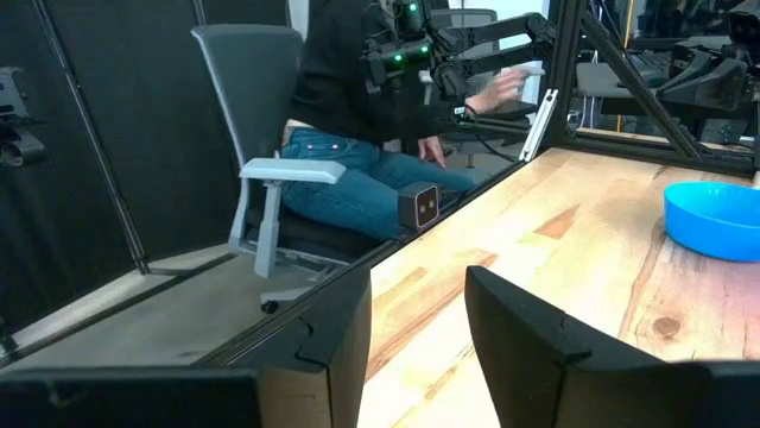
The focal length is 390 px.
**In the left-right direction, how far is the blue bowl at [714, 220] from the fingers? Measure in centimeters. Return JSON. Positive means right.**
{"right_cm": 31.5}

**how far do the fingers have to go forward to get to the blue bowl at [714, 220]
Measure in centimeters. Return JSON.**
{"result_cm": 25.9}

